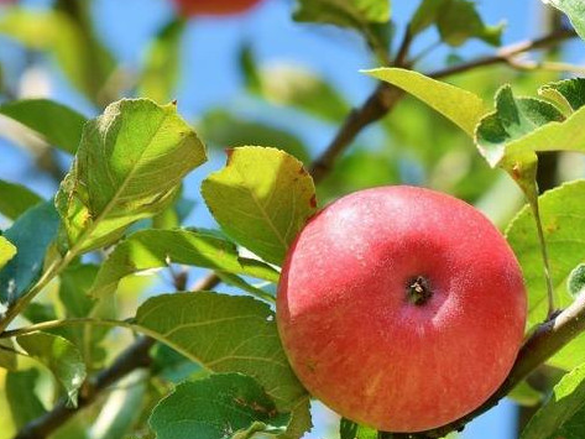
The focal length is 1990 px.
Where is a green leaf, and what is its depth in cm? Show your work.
Position in the image: (173, 251)
Opposite edges: (106, 259), (272, 268)
Span in pixels = sqrt((272 - 106)^2 + (268 - 259)^2) = 166 px
Real span ≈ 5.2 cm
Distance = focal length * real span / span in pixels = 1990 * 5.2 / 166 = 62.3 cm
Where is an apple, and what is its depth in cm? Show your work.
Position in the image: (400, 307)
Opposite edges: (286, 257), (513, 359)
Span in pixels = sqrt((513 - 286)^2 + (359 - 257)^2) = 249 px
Real span ≈ 7.1 cm
Distance = focal length * real span / span in pixels = 1990 * 7.1 / 249 = 56.7 cm
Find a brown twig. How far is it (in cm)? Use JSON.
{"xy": [64, 411], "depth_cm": 70.9}
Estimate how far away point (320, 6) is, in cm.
82.8
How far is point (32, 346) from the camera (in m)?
0.627
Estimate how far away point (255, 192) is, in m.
0.609
